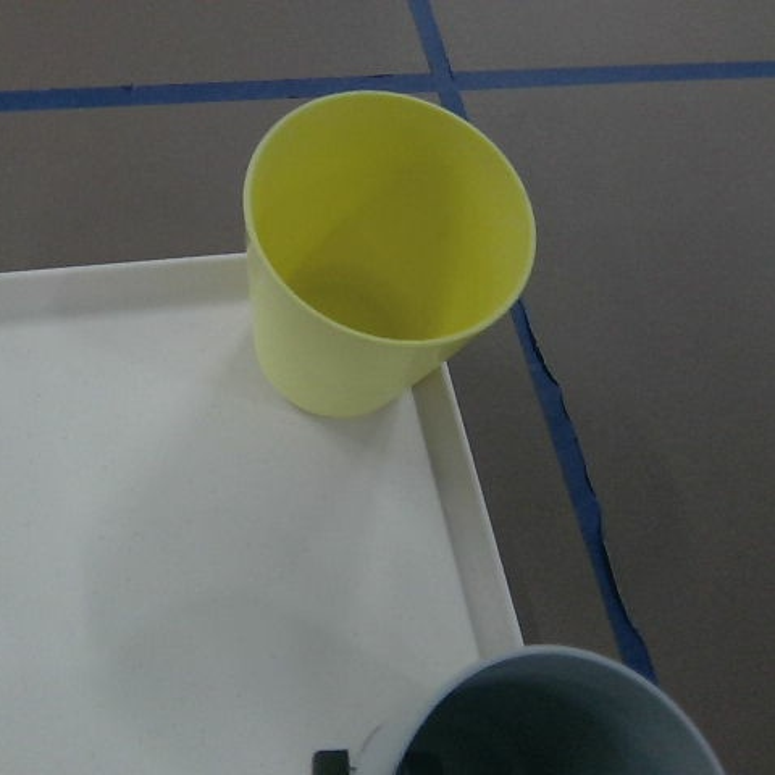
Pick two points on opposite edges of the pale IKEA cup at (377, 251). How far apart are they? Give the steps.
Real size ≈ 7.7 cm
Endpoints: (249, 261), (533, 240)
Size in the image = √((533 − 249)² + (261 − 240)²) = 285 px
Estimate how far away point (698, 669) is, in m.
0.250
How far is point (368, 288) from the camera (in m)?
0.271
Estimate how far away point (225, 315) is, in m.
0.266
